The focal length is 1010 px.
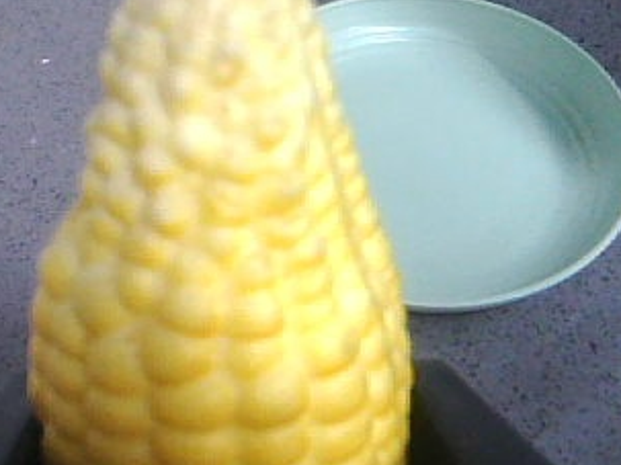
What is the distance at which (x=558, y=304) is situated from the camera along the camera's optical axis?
1.477ft

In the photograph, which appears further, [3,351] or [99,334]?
[3,351]

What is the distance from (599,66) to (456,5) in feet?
0.27

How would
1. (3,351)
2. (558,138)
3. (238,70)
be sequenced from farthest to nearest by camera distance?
(558,138) > (3,351) > (238,70)

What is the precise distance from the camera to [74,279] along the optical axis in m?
0.09

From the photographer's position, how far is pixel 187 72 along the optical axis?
0.08 meters

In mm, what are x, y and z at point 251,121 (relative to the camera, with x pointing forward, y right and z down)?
(81, -5, -9)

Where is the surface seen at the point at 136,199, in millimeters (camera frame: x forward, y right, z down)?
(84, -15, -3)

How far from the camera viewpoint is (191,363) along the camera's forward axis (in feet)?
0.28

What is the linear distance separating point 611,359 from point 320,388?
37.0 cm

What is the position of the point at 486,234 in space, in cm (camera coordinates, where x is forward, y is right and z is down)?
(46.3, 7.8, 0.1)

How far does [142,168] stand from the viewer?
3.26 inches

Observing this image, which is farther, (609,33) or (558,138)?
(609,33)

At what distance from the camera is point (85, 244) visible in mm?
87

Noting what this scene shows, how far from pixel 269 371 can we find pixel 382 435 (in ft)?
0.05

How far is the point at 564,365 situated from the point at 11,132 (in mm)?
286

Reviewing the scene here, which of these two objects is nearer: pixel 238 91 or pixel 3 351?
pixel 238 91

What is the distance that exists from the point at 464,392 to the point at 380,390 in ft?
0.06

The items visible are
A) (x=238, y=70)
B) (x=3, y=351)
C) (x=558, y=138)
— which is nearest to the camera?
(x=238, y=70)

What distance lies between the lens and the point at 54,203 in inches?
18.78

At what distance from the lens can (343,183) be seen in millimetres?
92

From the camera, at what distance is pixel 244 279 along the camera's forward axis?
8.5 centimetres
